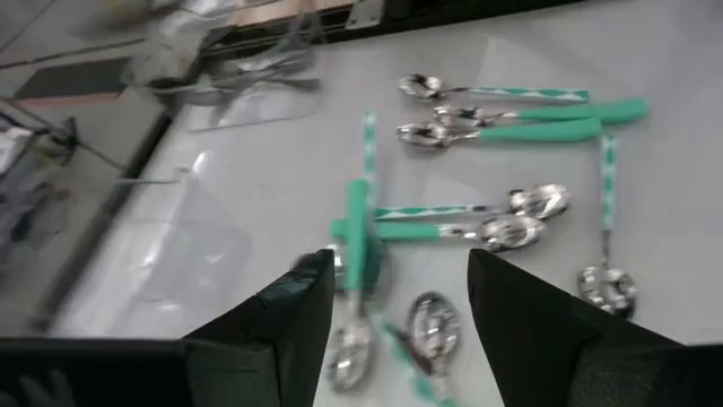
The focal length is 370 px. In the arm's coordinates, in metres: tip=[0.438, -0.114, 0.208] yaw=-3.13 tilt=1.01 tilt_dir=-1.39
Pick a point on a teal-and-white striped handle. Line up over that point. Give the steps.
Teal-and-white striped handle: pixel (608, 141)
Going straight down, the gripper lands at: (450, 391)
Offset right in the picture ~ 0.166 m
Offset up in the picture ~ 0.189 m
Picture right, in the arm's axes = (cos(yaw), sin(yaw)) = (cos(-3.13), sin(-3.13)) = (-1.000, -0.012)
Picture up, in the arm's axes = (-sin(yaw), cos(yaw)) = (0.012, -1.000)
Move = offset right * picture right + offset up * picture up = 0.166 * (-1.000, -0.012) + 0.189 * (0.012, -1.000) = (-0.164, -0.191) m
Target = tip + move = (0.438, -0.114) + (-0.164, -0.191) = (0.274, -0.305) m
Distance to move = sqrt((-0.164)**2 + (-0.191)**2) = 0.252 m
Lined up before the move (within 0.02 m)? 0.252 >= 0.02, so no
